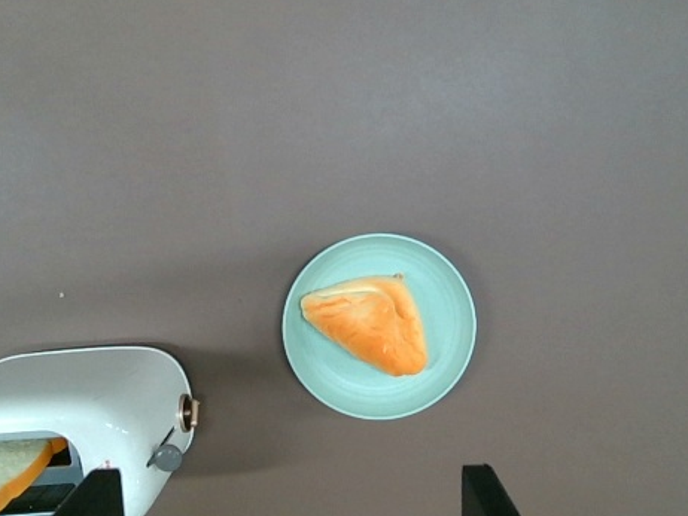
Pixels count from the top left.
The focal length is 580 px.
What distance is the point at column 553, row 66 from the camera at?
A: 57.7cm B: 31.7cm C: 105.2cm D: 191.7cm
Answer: A
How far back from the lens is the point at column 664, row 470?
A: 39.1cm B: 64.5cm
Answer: B
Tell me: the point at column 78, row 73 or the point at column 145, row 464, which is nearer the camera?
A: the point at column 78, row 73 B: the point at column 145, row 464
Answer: B
